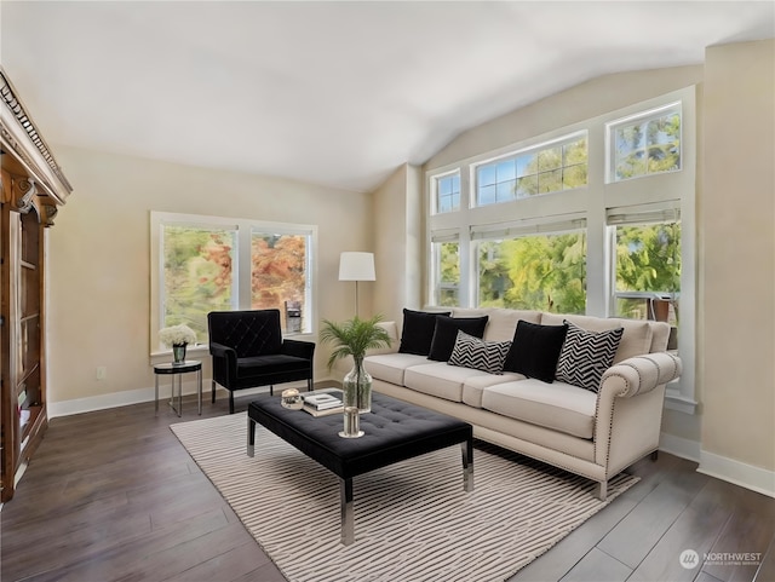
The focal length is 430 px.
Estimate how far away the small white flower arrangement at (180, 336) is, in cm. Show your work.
Opposite edges: (158, 336), (196, 333)
Real span ≈ 35.4 cm
Apparent span = √((196 − 158)² + (336 − 333)²) = 38 px
Distance from the camera = focal length × real span / apparent span = 430 × 35.4 / 38 = 400.6 cm
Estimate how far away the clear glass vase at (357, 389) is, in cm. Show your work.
Opposite edges: (362, 359), (360, 413)
Real span ≈ 31.8 cm
Apparent span = √((362 − 360)² + (413 − 359)²) = 54 px
Distance from the camera = focal length × real span / apparent span = 430 × 31.8 / 54 = 253.2 cm
